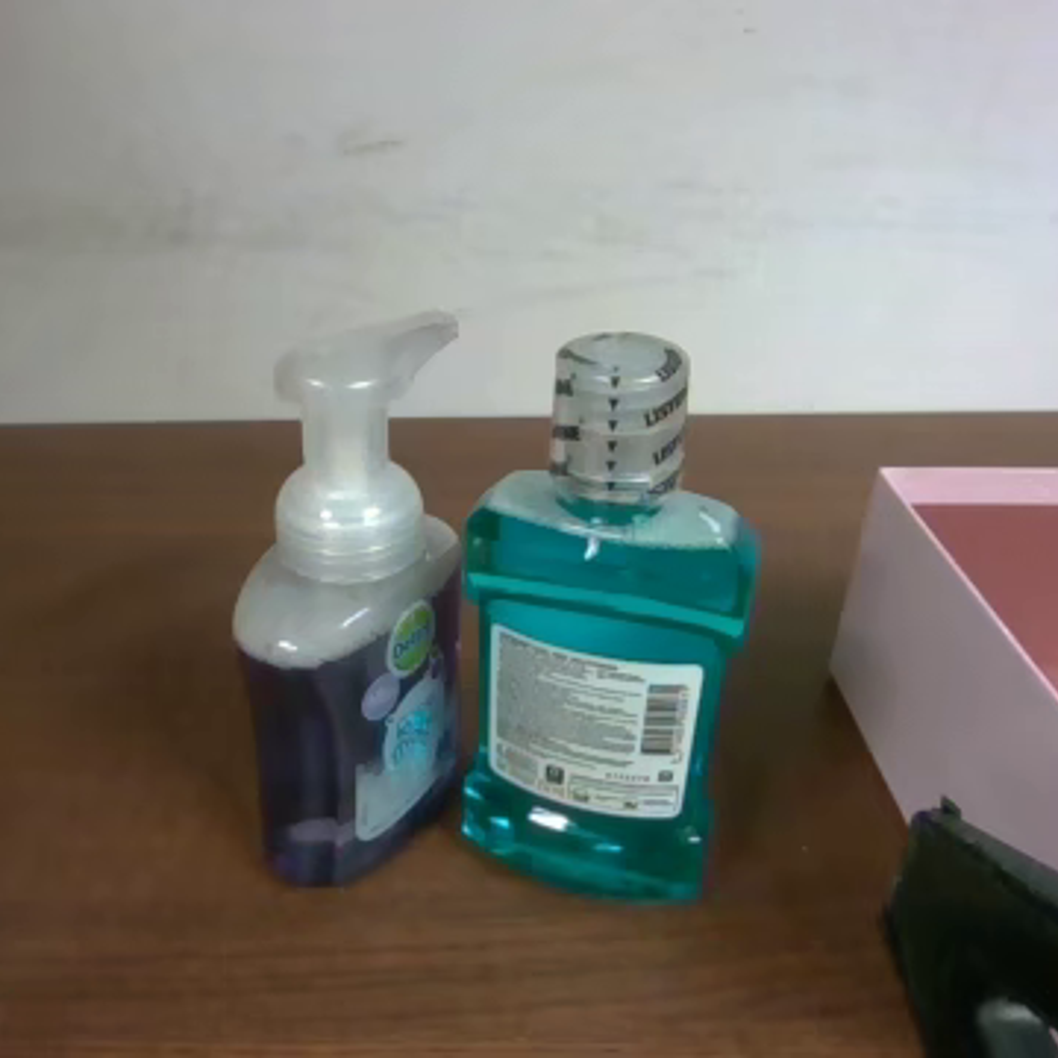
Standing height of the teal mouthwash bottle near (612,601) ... 6.8 inches
